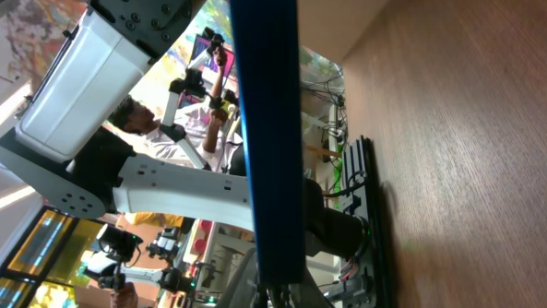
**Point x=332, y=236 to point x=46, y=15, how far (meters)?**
3.227

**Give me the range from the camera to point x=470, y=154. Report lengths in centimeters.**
35.0

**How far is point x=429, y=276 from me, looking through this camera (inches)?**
13.4

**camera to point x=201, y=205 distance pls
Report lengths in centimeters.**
36.8

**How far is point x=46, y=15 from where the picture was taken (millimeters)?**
2560

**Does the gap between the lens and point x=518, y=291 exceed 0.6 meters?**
nope

